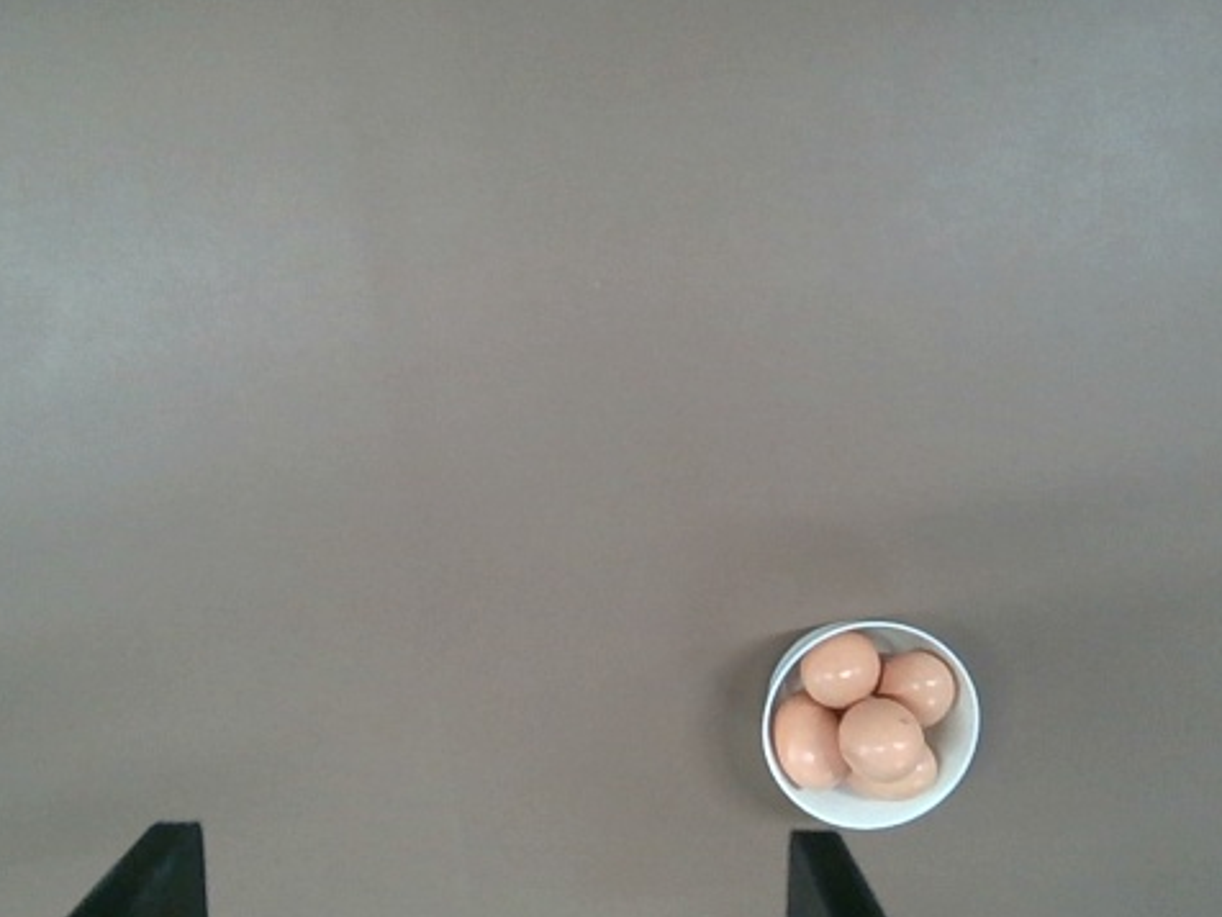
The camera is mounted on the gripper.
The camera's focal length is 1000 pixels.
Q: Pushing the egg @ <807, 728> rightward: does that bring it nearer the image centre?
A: no
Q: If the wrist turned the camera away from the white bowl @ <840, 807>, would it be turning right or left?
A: left
